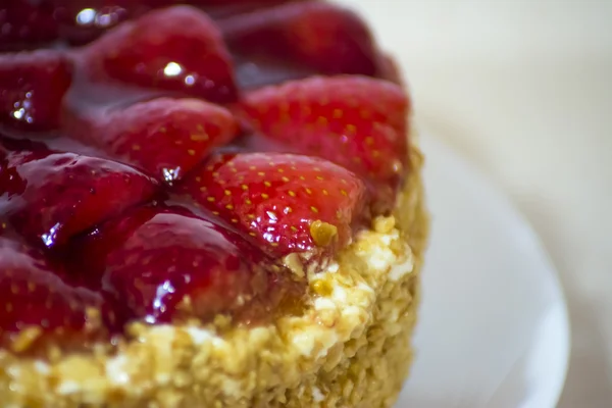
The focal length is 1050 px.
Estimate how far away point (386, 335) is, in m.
0.169
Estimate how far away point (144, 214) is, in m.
0.151
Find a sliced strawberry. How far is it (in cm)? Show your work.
Position in the image: (182, 268)
Opposite edges: (75, 244), (302, 293)
Size in pixels = √((302 − 75)² + (293 − 244)²) = 232 px
True size ≈ 3.2 cm
Depth = focal length × true size / size in pixels = 1050 × 3.2 / 232 = 14.5 cm
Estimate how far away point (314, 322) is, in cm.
15.3
